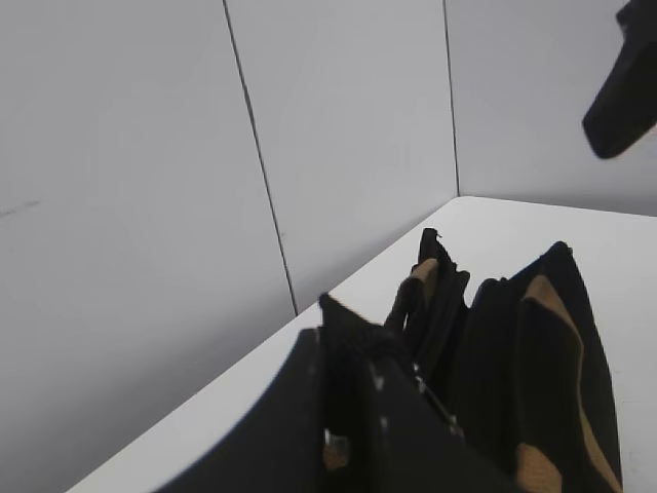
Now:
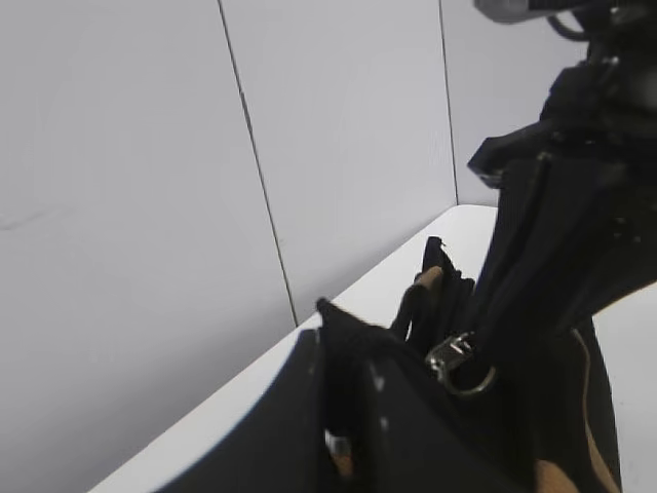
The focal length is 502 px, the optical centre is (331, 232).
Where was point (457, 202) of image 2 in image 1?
[458, 194]
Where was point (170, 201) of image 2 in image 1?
[173, 192]
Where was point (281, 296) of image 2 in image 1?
[282, 285]
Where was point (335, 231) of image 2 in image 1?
[336, 222]
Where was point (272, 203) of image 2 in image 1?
[273, 195]
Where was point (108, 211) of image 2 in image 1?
[111, 201]
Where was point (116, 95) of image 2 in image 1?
[118, 85]
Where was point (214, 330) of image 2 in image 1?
[215, 319]
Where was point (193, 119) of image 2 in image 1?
[195, 110]
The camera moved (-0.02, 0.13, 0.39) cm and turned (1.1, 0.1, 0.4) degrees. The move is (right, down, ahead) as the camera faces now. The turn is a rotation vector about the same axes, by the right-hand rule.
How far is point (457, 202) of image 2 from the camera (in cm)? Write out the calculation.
In image 1: (458, 194)
Lens distortion: small
Corrected for the turn = (458, 194) rotated by (-1.1, -0.1, -0.4) degrees = (457, 203)
Disparity in y = 203 − 202 = 1 px, too small to triangulate
Depth ≈ 84.5 cm
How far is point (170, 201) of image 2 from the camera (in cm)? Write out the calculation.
In image 1: (173, 192)
Lens distortion: small
Corrected for the turn = (173, 192) rotated by (-1.1, -0.1, -0.4) degrees = (172, 203)
Disparity in x = 172 − 170 = 2 px, too small to triangulate
Depth ≈ 51.1 cm
